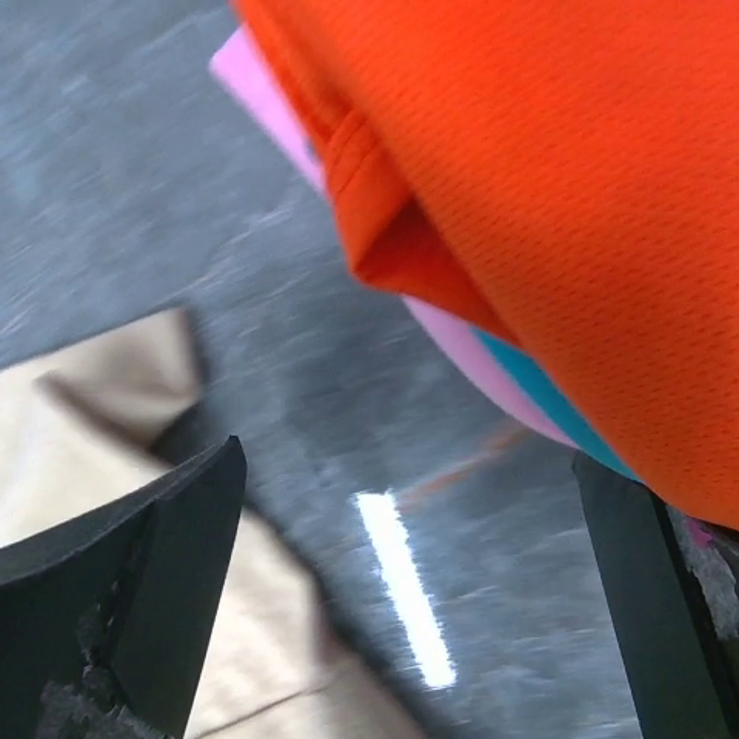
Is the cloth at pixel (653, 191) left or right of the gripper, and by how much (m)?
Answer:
right 0.029
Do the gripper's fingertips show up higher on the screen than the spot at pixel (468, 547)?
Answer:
yes
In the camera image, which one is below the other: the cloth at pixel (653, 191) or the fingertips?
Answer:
the fingertips
